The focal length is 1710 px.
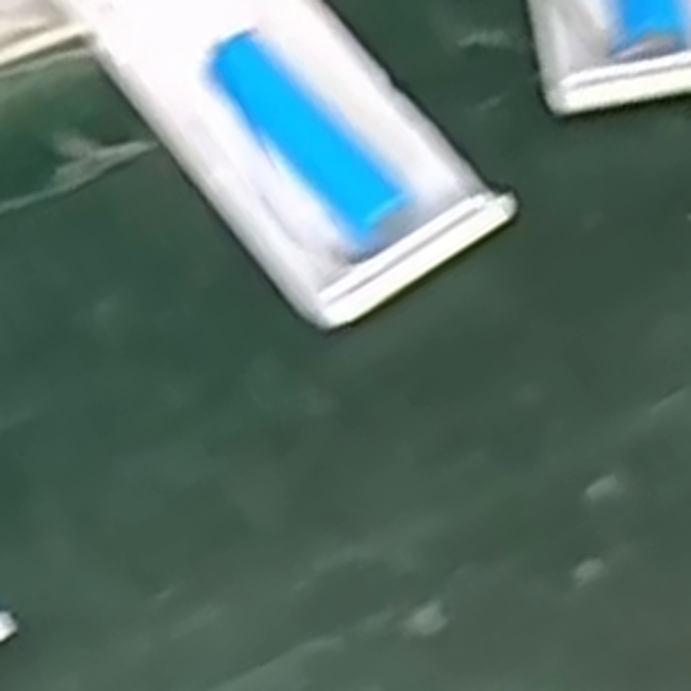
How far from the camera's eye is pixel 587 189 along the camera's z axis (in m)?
0.33

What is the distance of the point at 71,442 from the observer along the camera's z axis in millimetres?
306

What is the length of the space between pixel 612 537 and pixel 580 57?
9.8 cm

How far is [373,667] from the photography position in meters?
0.29

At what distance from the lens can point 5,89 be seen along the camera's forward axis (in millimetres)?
341

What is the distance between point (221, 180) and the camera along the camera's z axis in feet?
1.07

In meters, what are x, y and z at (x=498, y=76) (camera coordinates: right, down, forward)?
(0.031, -0.054, 0.345)

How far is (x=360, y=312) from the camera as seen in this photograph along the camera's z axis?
12.43 inches

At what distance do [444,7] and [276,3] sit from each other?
3.9cm

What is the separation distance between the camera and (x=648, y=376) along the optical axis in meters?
0.31

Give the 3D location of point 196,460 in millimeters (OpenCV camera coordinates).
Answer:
(-27, 20, 304)

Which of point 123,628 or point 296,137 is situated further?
point 296,137

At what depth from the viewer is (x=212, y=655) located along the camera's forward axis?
0.29 m

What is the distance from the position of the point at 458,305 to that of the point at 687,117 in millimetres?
63

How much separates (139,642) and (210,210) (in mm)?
85

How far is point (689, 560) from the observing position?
0.967ft

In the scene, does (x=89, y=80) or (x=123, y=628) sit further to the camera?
(x=89, y=80)

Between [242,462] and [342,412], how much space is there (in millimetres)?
20

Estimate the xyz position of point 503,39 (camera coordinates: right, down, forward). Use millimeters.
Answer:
(32, -62, 348)
